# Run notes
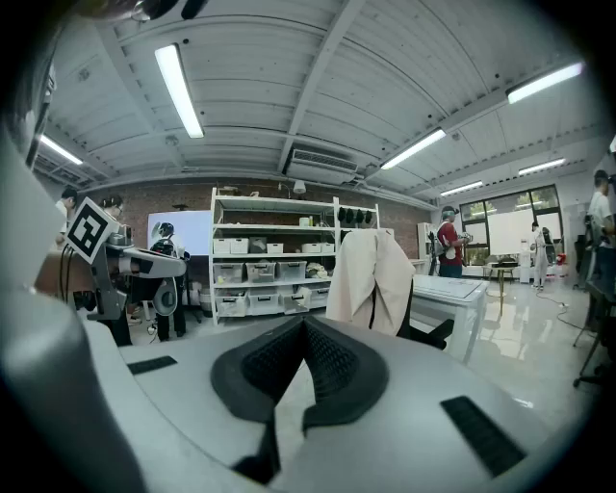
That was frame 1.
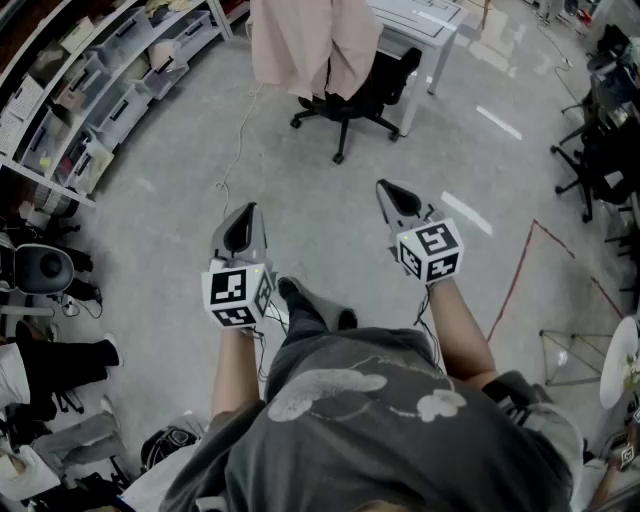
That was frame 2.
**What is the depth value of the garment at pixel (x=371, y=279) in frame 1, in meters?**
about 0.56 m

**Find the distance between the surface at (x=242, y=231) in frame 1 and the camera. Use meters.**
about 2.55 m

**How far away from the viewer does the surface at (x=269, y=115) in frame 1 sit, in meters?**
about 1.62 m

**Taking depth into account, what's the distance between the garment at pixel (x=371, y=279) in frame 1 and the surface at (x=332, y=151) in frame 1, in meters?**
about 2.77 m

